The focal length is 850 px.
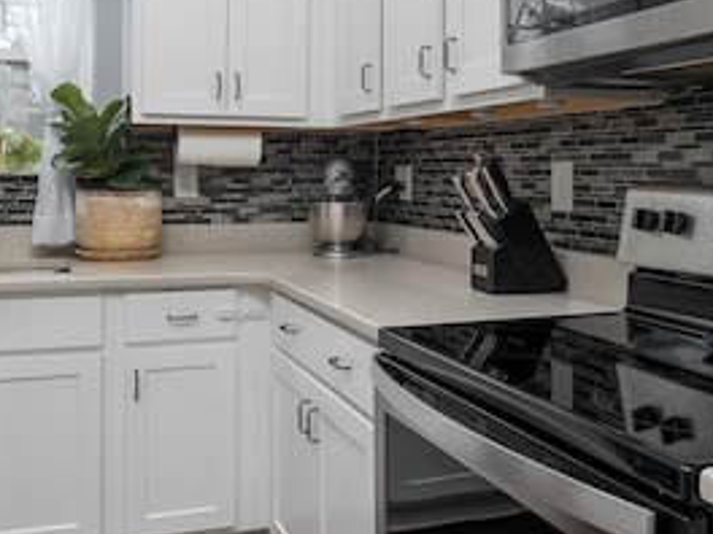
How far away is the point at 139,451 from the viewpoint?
2.40 m

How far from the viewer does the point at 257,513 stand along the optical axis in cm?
253

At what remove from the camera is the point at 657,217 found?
5.42 ft

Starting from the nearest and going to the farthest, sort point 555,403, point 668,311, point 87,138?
point 555,403 < point 668,311 < point 87,138

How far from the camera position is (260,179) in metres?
3.03

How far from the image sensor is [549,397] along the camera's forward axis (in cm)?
112

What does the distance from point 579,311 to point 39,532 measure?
5.06 feet

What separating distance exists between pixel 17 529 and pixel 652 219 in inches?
70.5

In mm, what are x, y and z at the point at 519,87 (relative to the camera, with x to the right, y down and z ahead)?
(326, -366, 1712)

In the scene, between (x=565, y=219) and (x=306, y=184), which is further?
(x=306, y=184)

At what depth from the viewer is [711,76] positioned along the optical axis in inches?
63.4

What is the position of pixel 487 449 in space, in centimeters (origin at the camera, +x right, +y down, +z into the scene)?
(17, 24, 118)

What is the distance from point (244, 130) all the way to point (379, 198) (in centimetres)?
50

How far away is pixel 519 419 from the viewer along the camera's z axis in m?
1.14

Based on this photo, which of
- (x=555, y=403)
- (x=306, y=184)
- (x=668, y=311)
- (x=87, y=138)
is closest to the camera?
(x=555, y=403)

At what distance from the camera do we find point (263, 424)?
8.21 feet

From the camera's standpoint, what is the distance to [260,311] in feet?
8.11

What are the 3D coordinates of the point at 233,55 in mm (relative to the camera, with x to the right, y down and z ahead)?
(-393, -676, 2623)

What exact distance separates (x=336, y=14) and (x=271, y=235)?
2.72ft

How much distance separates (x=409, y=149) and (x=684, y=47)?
1.71 meters

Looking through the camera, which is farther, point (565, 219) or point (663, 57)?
point (565, 219)

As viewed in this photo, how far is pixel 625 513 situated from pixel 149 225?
6.71ft

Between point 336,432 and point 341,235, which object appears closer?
point 336,432
